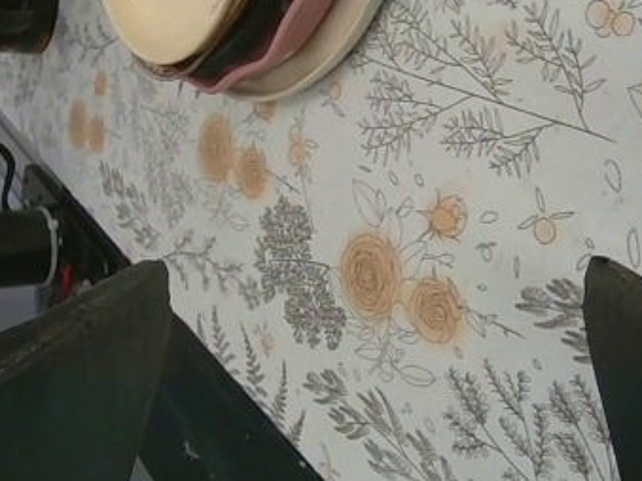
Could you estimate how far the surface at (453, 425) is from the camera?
Approximately 11.9 in.
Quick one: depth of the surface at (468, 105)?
Approximately 11.2 in.
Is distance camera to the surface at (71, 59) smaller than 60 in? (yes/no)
Yes.
